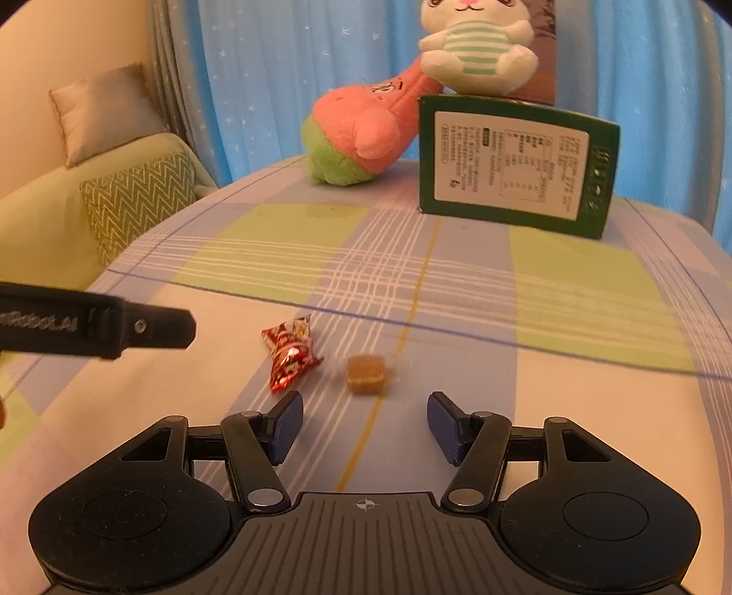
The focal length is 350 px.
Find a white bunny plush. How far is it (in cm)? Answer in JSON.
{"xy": [476, 52], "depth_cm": 25.0}
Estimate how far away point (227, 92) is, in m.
0.935
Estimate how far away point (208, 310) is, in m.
0.248
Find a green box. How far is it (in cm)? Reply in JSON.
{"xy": [494, 159], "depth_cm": 29.1}
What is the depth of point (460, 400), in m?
0.172
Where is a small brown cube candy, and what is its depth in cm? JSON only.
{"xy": [367, 372], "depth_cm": 17.9}
